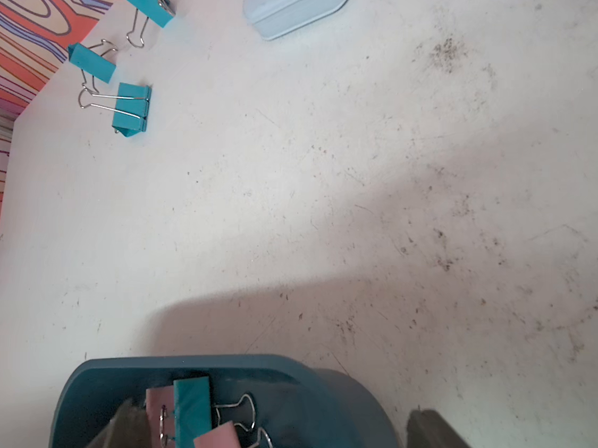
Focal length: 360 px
> If the arm reached for the image centre instead of the teal clip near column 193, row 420, which way would it need to shift to reach the teal clip, left or right?
1: left 2: right
1
> Which side of the teal clip is its far side from the gripper, left or right, as the camera sees it?
1: left 2: right
1
